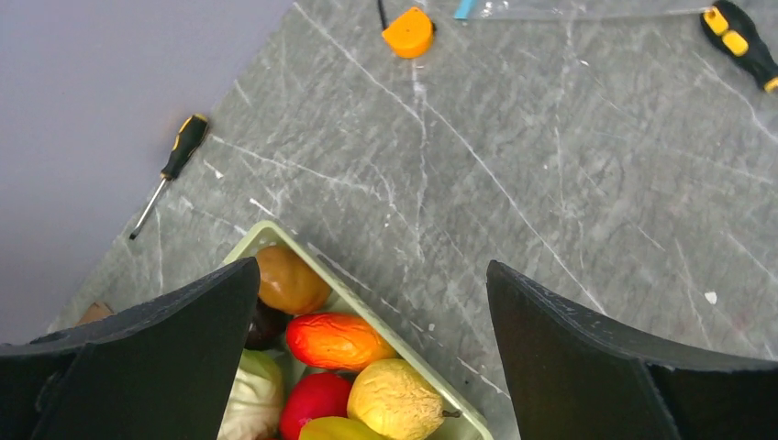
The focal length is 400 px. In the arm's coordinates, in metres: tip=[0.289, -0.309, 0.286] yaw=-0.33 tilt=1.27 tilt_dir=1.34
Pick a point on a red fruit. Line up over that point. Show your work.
Red fruit: at (316, 399)
Spot straight below the gripper: (461, 333)
Gap right in the image ≈ -0.121 m
Gap up in the image ≈ -0.060 m
Image right, in the arm's axes = (cos(yaw), sin(yaw)) = (cos(-0.33), sin(-0.33)) = (0.946, -0.324)
Image up, in the arm's axes = (-sin(yaw), cos(yaw)) = (0.324, 0.946)
Move = gap right × image right + gap up × image up = -0.121 × (0.946, -0.324) + (-0.060) × (0.324, 0.946) = (-0.134, -0.018) m
Target = tip + move = (0.289, -0.309) + (-0.134, -0.018) = (0.155, -0.327) m
Distance to move = √((-0.134)² + (-0.018)²) = 0.135 m
Already lined up (within 0.02 m)? 0.135 ≥ 0.02, so no
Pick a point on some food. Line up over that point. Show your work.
Food: at (333, 341)
Spot straight below the gripper: (461, 333)
Gap right in the image ≈ -0.114 m
Gap up in the image ≈ -0.009 m
Image right, in the arm's axes = (cos(yaw), sin(yaw)) = (cos(-0.33), sin(-0.33)) = (0.946, -0.324)
Image up, in the arm's axes = (-sin(yaw), cos(yaw)) = (0.324, 0.946)
Move = gap right × image right + gap up × image up = -0.114 × (0.946, -0.324) + (-0.009) × (0.324, 0.946) = (-0.111, 0.028) m
Target = tip + move = (0.289, -0.309) + (-0.111, 0.028) = (0.178, -0.281) m
Distance to move = √((-0.111)² + 0.028²) = 0.114 m
Already lined up (within 0.02 m)? 0.114 ≥ 0.02, so no
